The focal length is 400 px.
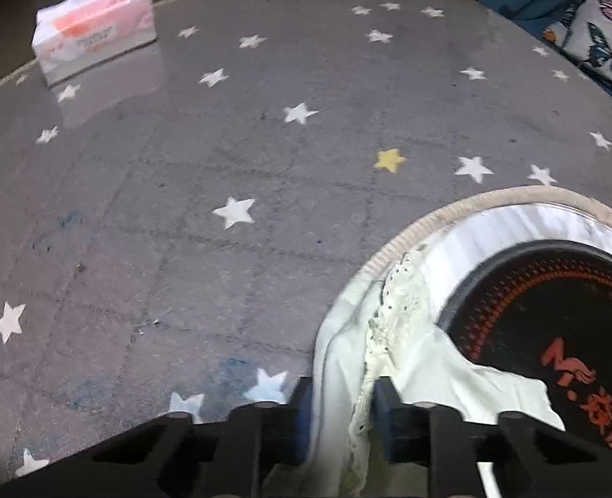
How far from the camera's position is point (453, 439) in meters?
0.07

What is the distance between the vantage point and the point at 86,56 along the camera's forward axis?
0.33 metres

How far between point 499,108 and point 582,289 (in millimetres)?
177

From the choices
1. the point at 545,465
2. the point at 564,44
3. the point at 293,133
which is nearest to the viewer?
the point at 545,465

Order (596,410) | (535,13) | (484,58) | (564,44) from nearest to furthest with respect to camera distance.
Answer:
(596,410) → (484,58) → (564,44) → (535,13)

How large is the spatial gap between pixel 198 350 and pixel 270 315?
41 millimetres

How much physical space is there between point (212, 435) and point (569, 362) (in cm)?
20.9

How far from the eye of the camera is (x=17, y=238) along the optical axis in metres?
0.23

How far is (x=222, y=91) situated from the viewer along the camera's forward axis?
1.001 feet

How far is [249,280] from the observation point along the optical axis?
21.4cm

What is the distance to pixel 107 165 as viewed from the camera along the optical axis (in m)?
0.26

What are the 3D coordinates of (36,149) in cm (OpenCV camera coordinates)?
(-22.6, -8.8, 27.6)

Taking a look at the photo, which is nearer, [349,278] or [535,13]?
[349,278]

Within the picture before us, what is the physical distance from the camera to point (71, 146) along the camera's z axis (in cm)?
27.5

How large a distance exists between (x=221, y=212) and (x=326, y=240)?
0.07 m

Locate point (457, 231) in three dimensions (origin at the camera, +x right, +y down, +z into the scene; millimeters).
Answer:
(92, -12, 235)

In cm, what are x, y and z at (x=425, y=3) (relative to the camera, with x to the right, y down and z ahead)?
(14.3, -31.9, 43.3)

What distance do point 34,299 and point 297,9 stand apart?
0.38 meters

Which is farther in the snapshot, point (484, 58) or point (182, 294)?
point (484, 58)

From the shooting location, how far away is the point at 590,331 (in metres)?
0.20

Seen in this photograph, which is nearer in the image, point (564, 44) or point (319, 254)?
point (319, 254)

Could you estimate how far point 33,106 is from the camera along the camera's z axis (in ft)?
1.02

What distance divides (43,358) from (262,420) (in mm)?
169
